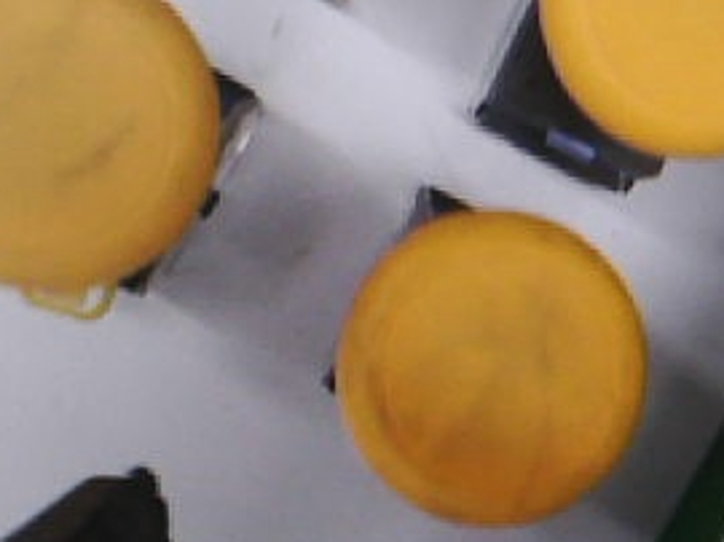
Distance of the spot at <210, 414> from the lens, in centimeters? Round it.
23
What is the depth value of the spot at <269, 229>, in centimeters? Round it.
23
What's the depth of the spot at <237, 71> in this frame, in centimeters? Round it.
23
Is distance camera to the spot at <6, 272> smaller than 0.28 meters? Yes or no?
Yes
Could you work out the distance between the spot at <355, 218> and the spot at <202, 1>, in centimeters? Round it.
5
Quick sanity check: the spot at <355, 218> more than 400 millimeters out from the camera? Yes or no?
No
